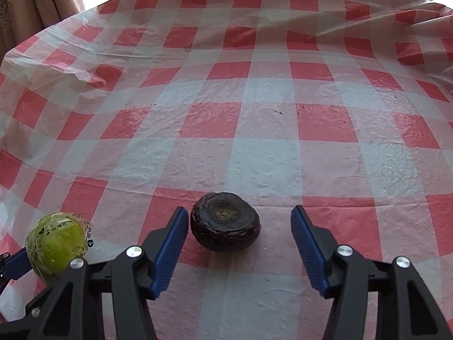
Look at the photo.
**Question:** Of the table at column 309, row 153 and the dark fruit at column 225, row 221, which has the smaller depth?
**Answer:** the dark fruit

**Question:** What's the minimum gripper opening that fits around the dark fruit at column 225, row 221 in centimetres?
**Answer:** 4.0 cm

